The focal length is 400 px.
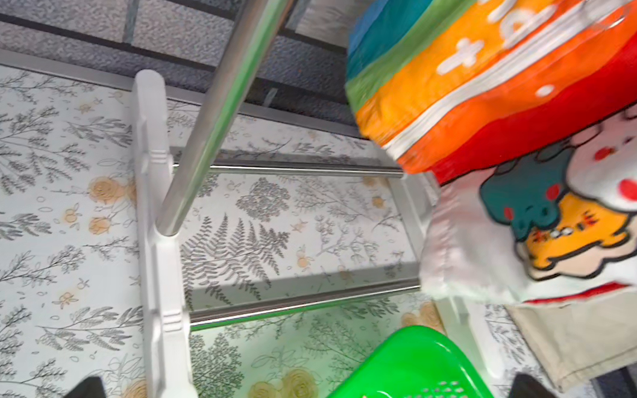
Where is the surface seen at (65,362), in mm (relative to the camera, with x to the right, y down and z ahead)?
(-209, 125, 340)

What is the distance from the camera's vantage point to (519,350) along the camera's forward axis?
609mm

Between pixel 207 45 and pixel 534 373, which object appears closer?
pixel 207 45

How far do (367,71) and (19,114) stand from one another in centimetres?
36.2

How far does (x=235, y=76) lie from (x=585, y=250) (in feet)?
0.785

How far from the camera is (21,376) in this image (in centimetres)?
32.2

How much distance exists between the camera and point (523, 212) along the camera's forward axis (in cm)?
29.7

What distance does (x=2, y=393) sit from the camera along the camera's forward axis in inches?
12.28

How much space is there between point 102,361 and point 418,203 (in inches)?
16.81

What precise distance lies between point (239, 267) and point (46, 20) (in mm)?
339

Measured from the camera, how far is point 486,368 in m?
0.506

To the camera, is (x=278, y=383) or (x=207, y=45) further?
(x=207, y=45)

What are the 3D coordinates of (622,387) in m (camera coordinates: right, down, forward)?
(0.478, 0.274, 0.688)

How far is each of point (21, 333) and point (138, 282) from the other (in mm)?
96

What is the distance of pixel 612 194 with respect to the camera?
251 mm

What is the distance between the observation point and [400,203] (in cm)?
61.6

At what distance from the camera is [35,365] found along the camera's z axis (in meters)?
0.329

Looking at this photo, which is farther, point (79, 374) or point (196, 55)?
point (196, 55)

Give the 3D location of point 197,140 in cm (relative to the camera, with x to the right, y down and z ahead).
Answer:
(-8.1, -3.7, 26.6)

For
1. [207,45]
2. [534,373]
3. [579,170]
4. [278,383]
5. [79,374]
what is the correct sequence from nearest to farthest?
[579,170] → [79,374] → [278,383] → [207,45] → [534,373]

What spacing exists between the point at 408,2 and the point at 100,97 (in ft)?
1.196

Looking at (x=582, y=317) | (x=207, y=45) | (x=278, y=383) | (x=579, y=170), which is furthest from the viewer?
(x=582, y=317)

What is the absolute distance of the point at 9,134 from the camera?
392 mm
